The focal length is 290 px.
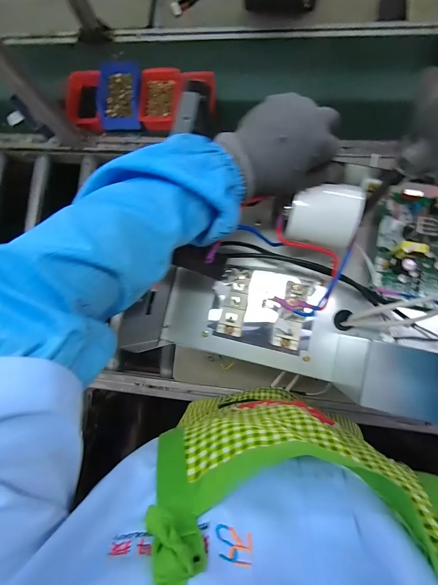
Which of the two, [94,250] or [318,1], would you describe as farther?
[318,1]

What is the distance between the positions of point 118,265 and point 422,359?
30.4cm

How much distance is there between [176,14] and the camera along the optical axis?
2.733 feet

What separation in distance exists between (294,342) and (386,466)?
6.77 inches

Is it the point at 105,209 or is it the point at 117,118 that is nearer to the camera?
the point at 105,209

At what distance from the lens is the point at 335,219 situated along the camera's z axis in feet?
1.046

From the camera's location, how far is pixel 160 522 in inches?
6.10

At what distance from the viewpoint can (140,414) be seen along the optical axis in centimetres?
111.4

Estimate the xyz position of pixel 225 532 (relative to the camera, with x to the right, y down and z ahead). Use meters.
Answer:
(0.004, 0.139, 0.166)

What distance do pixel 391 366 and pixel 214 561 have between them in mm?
241

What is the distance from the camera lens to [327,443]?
23.0cm

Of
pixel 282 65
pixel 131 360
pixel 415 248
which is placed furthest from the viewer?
pixel 131 360

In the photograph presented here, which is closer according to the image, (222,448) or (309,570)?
(309,570)

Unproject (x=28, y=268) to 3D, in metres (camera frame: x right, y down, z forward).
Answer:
(-0.121, -0.015, 0.181)

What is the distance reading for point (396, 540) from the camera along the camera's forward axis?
0.168 meters

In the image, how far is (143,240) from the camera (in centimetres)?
22.3

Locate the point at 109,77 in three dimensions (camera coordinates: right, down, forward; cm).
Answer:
(-29.6, -57.9, 77.3)

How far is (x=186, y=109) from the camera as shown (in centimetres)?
30.4

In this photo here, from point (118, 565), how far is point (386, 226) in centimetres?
43.2

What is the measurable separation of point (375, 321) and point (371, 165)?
0.200 m

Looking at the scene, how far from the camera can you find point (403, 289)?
384 mm

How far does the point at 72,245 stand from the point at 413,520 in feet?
0.877

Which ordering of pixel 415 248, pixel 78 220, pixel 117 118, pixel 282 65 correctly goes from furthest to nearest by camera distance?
1. pixel 282 65
2. pixel 117 118
3. pixel 415 248
4. pixel 78 220
